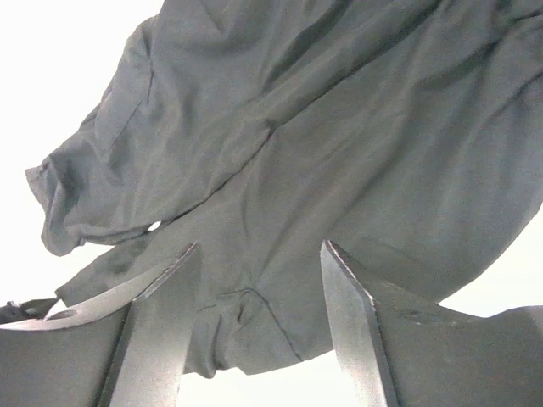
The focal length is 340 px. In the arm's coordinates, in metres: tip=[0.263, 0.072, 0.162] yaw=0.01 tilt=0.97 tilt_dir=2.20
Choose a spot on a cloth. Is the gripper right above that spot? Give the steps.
Cloth: pixel (266, 127)
Going straight down, the gripper lands at: (377, 213)
Gap right in the picture ≈ -0.086 m
Gap up in the picture ≈ 0.066 m
Picture right, in the arm's axes = (cos(yaw), sin(yaw)) = (cos(0.01), sin(0.01)) = (1.000, 0.010)
Picture up, in the arm's axes = (-sin(yaw), cos(yaw)) = (-0.010, 1.000)
Move = gap right × picture right + gap up × picture up = -0.086 × (1.000, 0.010) + 0.066 × (-0.010, 1.000) = (-0.087, 0.065) m
New position = tip + move = (0.263, 0.072) + (-0.087, 0.065) = (0.176, 0.137) m
Length of the move = √((-0.087)² + 0.065²) = 0.109 m
Lined up (within 0.02 m)? 0.109 ≥ 0.02, so no
